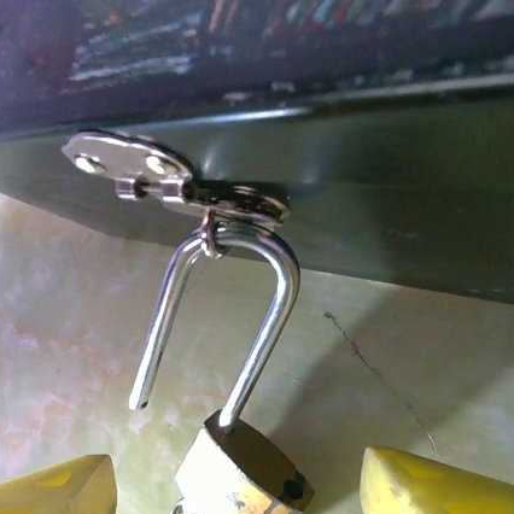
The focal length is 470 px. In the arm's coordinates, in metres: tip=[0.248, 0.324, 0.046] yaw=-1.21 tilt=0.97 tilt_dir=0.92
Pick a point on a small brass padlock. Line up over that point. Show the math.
Small brass padlock: at (244, 484)
Spot straight below the gripper: (318, 468)
Offset right in the image ≈ -0.008 m
Offset up in the image ≈ -0.003 m
Image right, in the arm's axes = (cos(yaw), sin(yaw)) = (cos(-1.21), sin(-1.21)) = (0.353, -0.936)
Image up, in the arm's axes = (-sin(yaw), cos(yaw)) = (0.936, 0.353)
Move = offset right × image right + offset up × image up = -0.008 × (0.353, -0.936) + (-0.003) × (0.936, 0.353) = (-0.006, 0.006) m
New position = tip + move = (0.248, 0.324) + (-0.006, 0.006) = (0.242, 0.330) m
Distance to move = √((-0.006)² + 0.006²) = 0.008 m
Lined up already (within 0.02 m)? 0.008 < 0.02, so yes
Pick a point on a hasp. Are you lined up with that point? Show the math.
Hasp: at (156, 181)
Spot straight below the gripper: (318, 468)
Offset right in the image ≈ 0.016 m (measured in the arm's xy plane; from this camera angle, the point appears left of the landing spot)
Offset up in the image ≈ 0.041 m
Image right, in the arm's axes = (cos(yaw), sin(yaw)) = (cos(-1.21), sin(-1.21)) = (0.353, -0.936)
Image up, in the arm's axes = (-sin(yaw), cos(yaw)) = (0.936, 0.353)
Move = offset right × image right + offset up × image up = 0.016 × (0.353, -0.936) + 0.041 × (0.936, 0.353) = (0.044, -0.001) m
New position = tip + move = (0.248, 0.324) + (0.044, -0.001) = (0.292, 0.323) m
Distance to move = √(0.044² + (-0.001)²) = 0.044 m
Lined up (within 0.02 m)? 0.044 ≥ 0.02, so no
